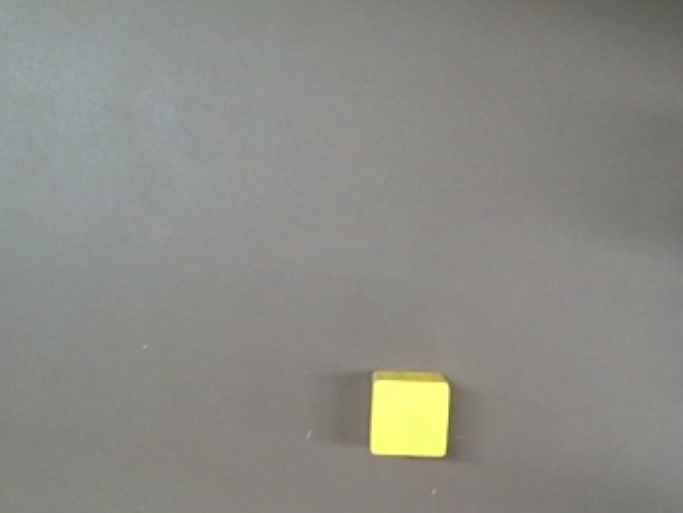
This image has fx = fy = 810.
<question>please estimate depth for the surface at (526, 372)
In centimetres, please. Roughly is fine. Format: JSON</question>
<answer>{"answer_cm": 55}</answer>
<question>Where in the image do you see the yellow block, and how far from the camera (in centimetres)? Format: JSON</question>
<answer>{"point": [412, 414], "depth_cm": 51}</answer>
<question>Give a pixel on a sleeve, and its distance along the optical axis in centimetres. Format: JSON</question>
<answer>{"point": null, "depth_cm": null}</answer>
